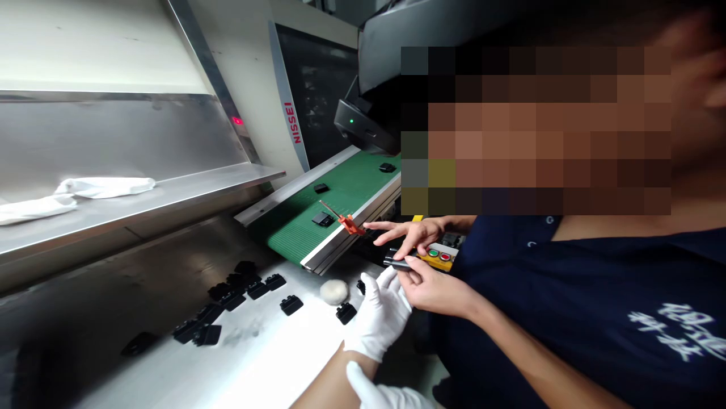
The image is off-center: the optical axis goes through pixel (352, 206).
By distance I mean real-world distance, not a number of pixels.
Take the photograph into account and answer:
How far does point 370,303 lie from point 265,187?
0.624 m

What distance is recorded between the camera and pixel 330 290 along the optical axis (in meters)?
0.516

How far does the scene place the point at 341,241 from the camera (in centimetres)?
51.2

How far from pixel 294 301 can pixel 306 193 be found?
1.554 ft

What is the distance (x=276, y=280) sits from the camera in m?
0.576

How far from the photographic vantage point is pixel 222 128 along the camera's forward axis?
0.518m

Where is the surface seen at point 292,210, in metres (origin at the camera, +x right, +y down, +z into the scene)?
(-0.219, 0.021, 0.663)

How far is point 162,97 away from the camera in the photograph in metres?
0.415

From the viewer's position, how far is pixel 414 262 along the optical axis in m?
0.268

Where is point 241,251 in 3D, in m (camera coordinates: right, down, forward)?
(-0.451, 0.245, 0.733)

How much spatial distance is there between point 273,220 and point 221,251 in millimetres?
307

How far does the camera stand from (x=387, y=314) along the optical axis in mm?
275

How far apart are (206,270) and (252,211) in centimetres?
31.9

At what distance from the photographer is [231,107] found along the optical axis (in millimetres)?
511

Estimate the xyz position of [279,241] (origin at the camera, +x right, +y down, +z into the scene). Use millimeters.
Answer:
(-227, 149, 562)

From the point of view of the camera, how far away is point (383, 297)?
29.6 cm
